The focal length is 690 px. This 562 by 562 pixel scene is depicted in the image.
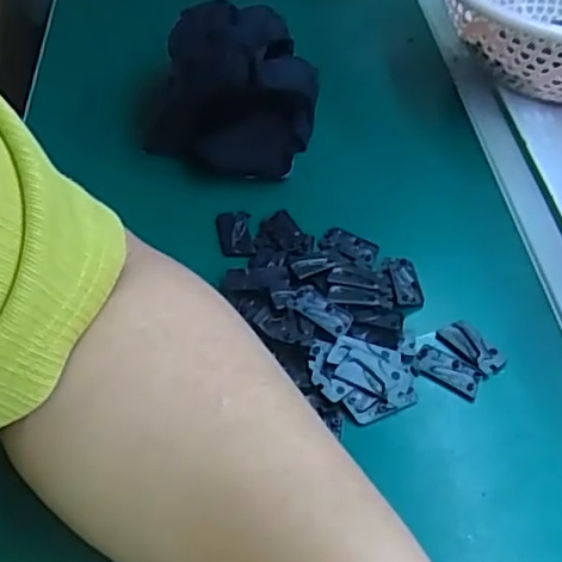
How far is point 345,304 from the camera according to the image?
34.6cm

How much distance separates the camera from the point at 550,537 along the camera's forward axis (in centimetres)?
27.8

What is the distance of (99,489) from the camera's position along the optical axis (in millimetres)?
227

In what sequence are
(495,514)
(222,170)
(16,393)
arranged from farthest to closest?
(222,170)
(495,514)
(16,393)

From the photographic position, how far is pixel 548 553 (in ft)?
0.897

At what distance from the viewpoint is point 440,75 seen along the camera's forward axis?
50.6 centimetres

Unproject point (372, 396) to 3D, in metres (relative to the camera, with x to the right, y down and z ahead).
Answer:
(0.043, 0.054, 0.316)

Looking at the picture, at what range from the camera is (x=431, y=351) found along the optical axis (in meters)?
0.336

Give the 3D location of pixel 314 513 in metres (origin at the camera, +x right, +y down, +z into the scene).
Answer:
(0.010, 0.070, 0.205)

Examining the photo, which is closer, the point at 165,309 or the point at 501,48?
the point at 165,309

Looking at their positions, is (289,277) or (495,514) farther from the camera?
(289,277)

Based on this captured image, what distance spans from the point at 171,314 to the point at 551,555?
0.594 feet

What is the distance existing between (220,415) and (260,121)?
0.219m

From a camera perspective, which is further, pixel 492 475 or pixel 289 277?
pixel 289 277

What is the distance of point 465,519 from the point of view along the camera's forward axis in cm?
28.3

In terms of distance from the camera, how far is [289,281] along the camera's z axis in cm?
35.9

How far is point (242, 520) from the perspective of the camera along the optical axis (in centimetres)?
20.9

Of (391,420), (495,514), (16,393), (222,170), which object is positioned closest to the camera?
(16,393)

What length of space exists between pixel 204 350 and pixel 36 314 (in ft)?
0.185

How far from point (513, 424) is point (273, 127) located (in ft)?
0.684

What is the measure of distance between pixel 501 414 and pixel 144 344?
17.2 cm

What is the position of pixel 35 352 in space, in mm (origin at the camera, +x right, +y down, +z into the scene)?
(-80, 24, 230)

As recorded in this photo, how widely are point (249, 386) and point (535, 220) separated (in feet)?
0.812
